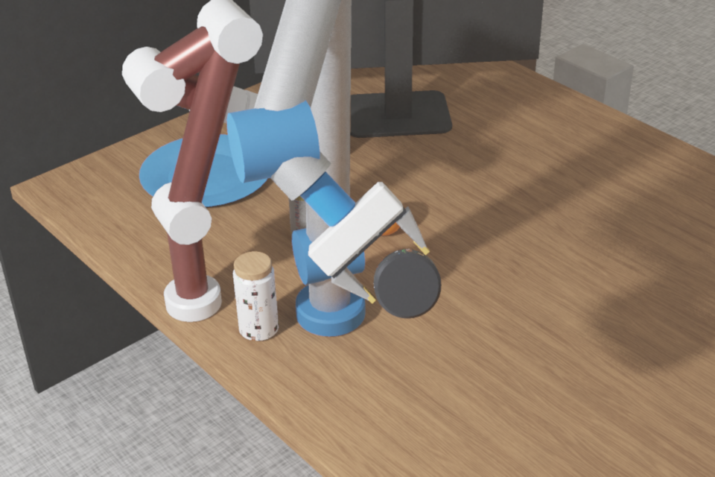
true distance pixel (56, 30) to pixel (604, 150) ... 113 cm
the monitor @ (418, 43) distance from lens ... 230 cm
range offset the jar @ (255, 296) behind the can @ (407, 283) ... 36 cm
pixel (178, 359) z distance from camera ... 276 cm
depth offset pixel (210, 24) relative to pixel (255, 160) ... 29 cm
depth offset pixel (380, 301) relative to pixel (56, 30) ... -84 cm
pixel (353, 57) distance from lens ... 231 cm
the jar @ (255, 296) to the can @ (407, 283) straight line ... 42 cm
